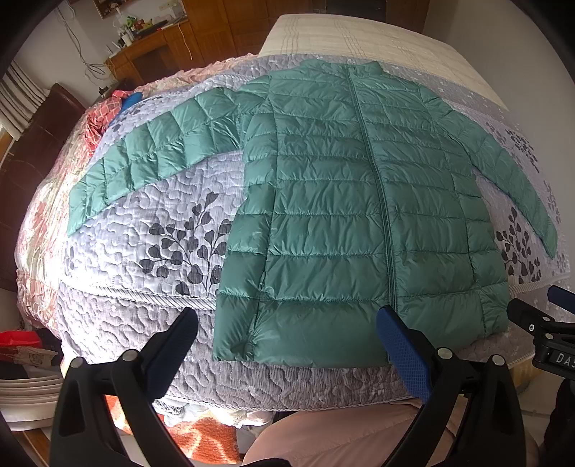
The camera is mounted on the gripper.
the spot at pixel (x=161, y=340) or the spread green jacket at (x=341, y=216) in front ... The spot at pixel (x=161, y=340)
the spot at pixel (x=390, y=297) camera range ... 23.3 centimetres
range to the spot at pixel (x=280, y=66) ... 40.9 centimetres
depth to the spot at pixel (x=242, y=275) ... 24.9 centimetres
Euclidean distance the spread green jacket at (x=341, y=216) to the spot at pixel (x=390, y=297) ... 11.7 centimetres
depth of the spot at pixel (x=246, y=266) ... 25.4 centimetres
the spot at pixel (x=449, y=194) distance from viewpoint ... 26.7 centimetres
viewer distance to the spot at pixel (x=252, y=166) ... 29.7 centimetres
